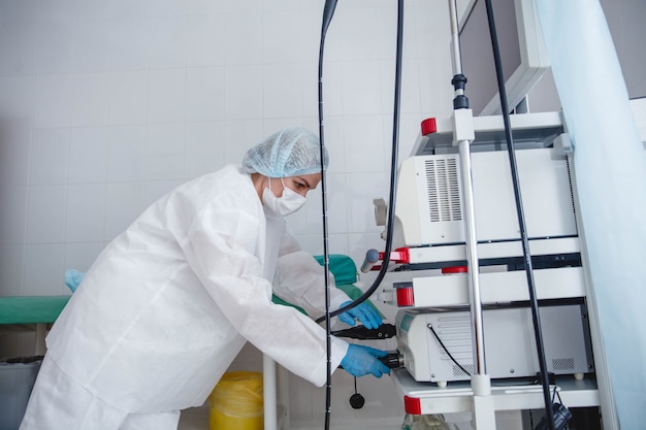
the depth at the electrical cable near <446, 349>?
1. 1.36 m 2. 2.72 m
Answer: 1. 1.36 m
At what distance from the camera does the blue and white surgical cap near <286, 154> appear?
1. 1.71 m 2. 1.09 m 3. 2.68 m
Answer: 1. 1.71 m
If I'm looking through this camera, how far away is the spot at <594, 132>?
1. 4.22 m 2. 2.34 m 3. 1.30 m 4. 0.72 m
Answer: 3. 1.30 m
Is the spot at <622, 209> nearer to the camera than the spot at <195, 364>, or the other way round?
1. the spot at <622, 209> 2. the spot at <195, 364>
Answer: 1. the spot at <622, 209>
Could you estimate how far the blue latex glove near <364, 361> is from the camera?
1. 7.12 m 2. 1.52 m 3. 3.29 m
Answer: 2. 1.52 m
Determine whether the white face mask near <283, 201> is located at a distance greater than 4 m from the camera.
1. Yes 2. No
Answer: 2. No
